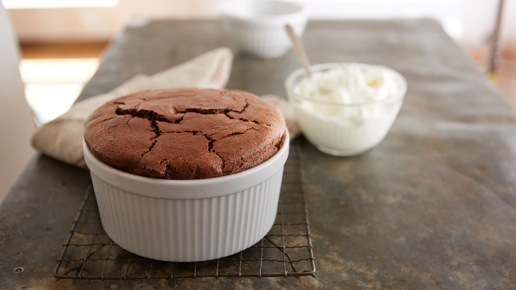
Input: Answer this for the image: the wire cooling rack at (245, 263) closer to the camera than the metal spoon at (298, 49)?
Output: Yes.
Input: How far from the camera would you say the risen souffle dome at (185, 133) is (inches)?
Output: 20.9
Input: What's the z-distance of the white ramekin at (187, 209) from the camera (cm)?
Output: 50.1
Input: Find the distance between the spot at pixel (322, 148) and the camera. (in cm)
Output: 73.1
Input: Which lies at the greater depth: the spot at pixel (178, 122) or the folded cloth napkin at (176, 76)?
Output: folded cloth napkin at (176, 76)
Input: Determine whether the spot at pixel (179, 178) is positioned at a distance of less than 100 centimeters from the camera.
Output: Yes.
